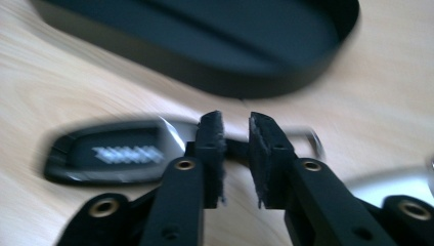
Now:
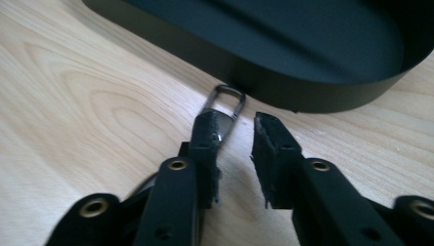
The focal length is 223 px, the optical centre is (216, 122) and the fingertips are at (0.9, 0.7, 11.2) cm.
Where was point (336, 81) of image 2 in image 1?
[277, 69]
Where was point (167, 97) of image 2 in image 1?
[121, 99]
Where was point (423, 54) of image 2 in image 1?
[346, 31]
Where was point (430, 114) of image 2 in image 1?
[363, 91]
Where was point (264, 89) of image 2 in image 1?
[215, 84]
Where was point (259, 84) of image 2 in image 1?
[210, 80]
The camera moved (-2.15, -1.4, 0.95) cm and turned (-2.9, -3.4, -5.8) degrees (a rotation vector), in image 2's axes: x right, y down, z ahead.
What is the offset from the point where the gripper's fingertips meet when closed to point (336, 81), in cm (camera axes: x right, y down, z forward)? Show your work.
In image 1: (277, 69)
Lens distortion: small
Without the rotation = (277, 69) rotated by (2.9, 3.4, 5.8) degrees = (298, 63)
Parallax in x = 298 - 336 = -38 px
Pixels from centre = 298 - 216 = 82 px
Depth = (focal length · move right - pixels from centre · move ahead) / parallax = (223 · (-2.15) - 82 · 0.95) / (-38) = (-479.45 - 77.9) / (-38) = -557.35 / (-38) = 14.7 cm
Right of the camera = (x - centre x) · depth / focal length = (336 - 216) · 14.7 / 223 = 7.9 cm
Down from the camera = (y - centre y) · depth / focal length = (81 - 122) · 14.7 / 223 = -2.7 cm
Offset = (right, down, depth) - fingertips = (7.9, -2.7, 14.7) - (0.9, 0.7, 11.2) = (7.0, -3.4, 3.5) cm
If I closed now, would that point be between the fingertips? no
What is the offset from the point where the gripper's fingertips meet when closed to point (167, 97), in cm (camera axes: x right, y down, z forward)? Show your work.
In image 1: (121, 99)
Lens distortion: small
Without the rotation = (121, 99) rotated by (2.9, 3.4, 5.8) degrees = (139, 79)
Parallax in x = 139 - 167 = -28 px
Pixels from centre = 139 - 216 = -77 px
Depth = (focal length · move right - pixels from centre · move ahead) / parallax = (223 · (-2.15) - (-77) · 0.95) / (-28) = (-479.45 - (-73.15)) / (-28) = -406.3 / (-28) = 14.5 cm
Right of the camera = (x - centre x) · depth / focal length = (167 - 216) · 14.5 / 223 = -3.2 cm
Down from the camera = (y - centre y) · depth / focal length = (97 - 122) · 14.5 / 223 = -1.6 cm
Offset = (right, down, depth) - fingertips = (-3.2, -1.6, 14.5) - (0.9, 0.7, 11.2) = (-4.1, -2.3, 3.3) cm
If I closed now, would that point be between the fingertips? no
